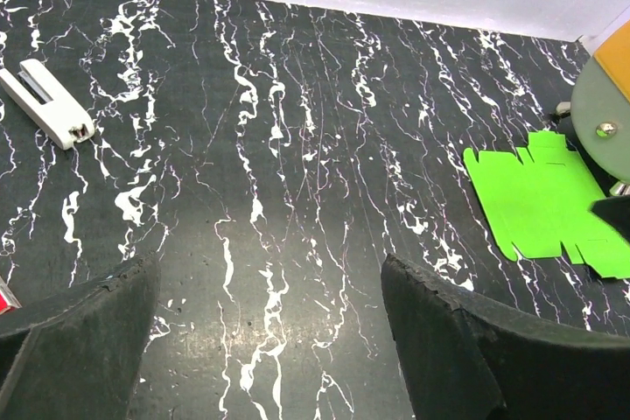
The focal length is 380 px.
If a robot sorting these two by position mixed up its rule and ordered them right-to-left instead of left-to-right, which comes first, the white stapler or the green card at (538, 192)?
The green card.
In the camera's image, would moving the green card at (538, 192) straight to the left head it toward the white stapler?
Yes.
